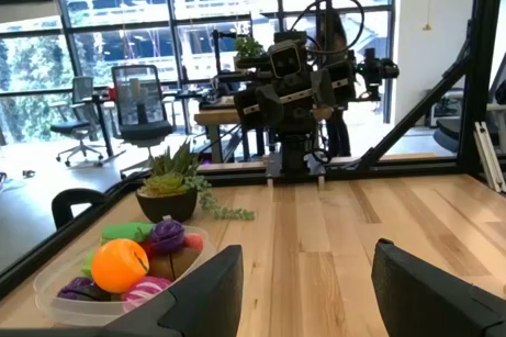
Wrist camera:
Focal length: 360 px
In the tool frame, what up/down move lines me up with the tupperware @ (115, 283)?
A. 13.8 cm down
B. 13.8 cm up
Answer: A.
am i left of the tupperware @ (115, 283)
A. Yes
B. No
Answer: B.
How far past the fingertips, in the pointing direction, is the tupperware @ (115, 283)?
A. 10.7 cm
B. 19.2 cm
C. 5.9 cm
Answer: B.
